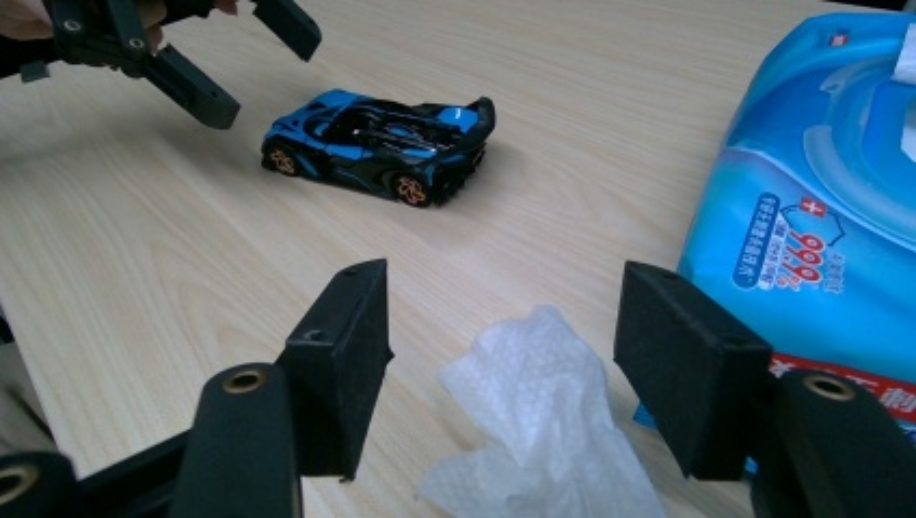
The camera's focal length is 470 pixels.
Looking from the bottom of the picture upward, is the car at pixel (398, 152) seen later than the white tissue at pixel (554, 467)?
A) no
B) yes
B)
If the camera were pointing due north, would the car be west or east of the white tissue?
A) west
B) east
A)
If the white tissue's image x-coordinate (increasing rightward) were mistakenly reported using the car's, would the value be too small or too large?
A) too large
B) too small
B)
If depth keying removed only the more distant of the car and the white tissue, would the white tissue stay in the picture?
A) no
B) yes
B)
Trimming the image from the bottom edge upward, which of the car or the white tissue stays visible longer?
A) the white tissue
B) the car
B)
